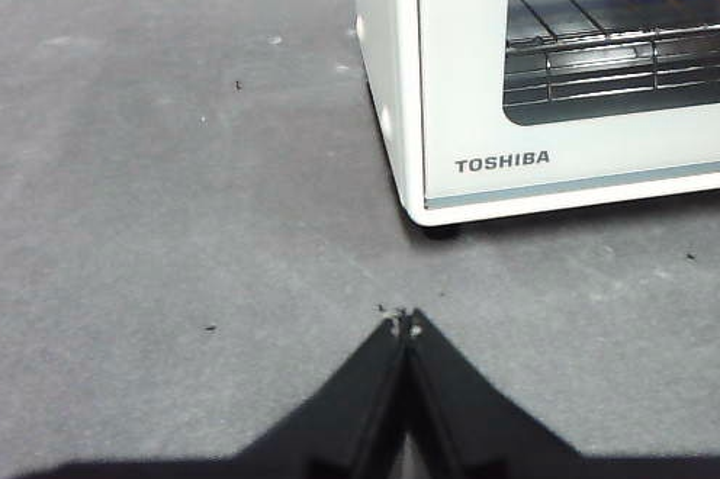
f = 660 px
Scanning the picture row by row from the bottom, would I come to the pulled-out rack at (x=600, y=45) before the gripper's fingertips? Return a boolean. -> False
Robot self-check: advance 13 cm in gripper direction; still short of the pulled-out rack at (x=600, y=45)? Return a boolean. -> True
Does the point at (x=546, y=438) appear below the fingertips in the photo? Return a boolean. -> True
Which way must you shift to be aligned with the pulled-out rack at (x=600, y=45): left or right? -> Right
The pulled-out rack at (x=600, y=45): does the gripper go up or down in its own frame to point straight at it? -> Up
